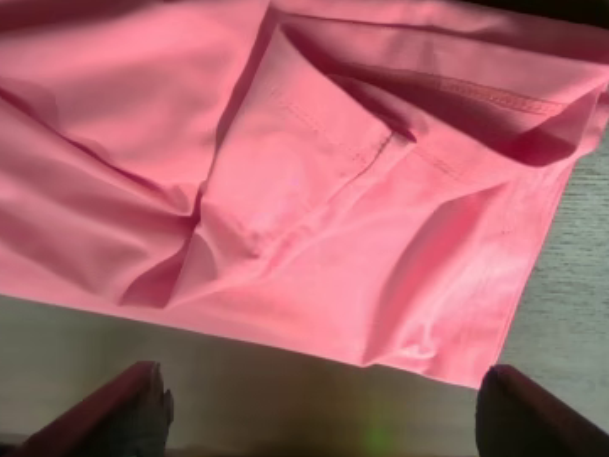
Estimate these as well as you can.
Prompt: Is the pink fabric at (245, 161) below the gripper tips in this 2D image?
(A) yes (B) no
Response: (B)

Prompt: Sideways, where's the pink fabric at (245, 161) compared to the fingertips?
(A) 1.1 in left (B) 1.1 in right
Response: (A)

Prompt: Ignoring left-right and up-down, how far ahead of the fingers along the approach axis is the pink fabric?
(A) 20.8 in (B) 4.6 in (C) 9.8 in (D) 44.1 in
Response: (B)

